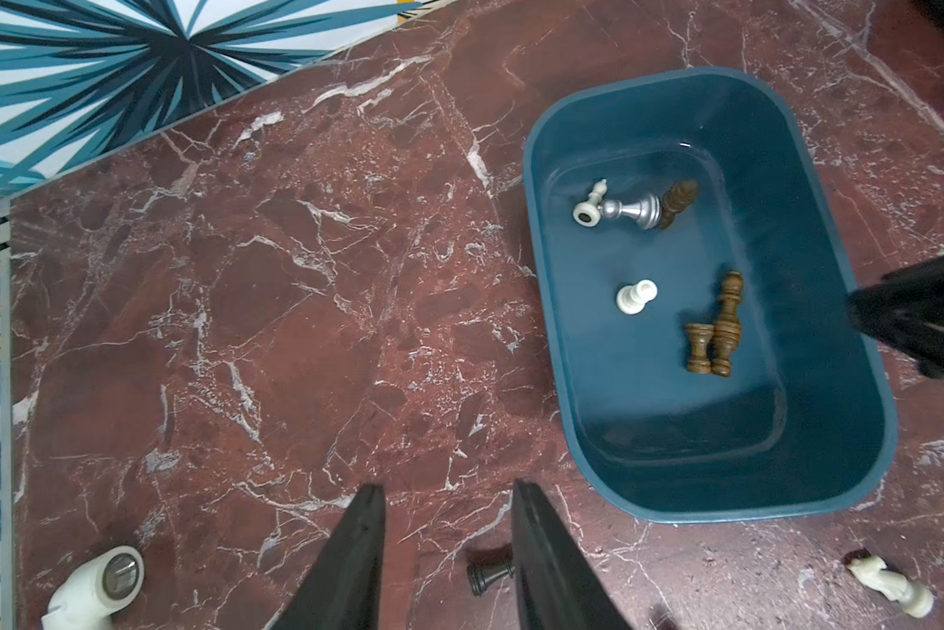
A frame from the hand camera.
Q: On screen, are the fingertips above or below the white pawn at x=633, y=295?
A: Below.
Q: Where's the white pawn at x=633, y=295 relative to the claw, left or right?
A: Right.
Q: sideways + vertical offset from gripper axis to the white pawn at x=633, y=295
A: Right: 131 millimetres; down: 49 millimetres.
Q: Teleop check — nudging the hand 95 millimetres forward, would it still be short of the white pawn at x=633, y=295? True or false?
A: True.
